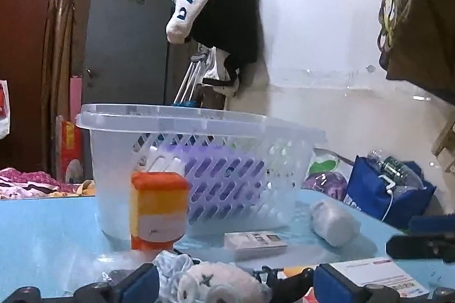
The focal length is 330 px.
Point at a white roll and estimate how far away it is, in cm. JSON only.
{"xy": [334, 228], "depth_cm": 35.4}
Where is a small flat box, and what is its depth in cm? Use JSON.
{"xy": [255, 244], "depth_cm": 32.5}
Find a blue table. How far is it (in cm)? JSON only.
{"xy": [18, 248], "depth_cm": 26.8}
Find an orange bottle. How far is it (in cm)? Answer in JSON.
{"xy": [159, 211], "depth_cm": 26.5}
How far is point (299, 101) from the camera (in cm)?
128.4
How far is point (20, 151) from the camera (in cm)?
199.0
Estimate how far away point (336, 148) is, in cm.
113.2
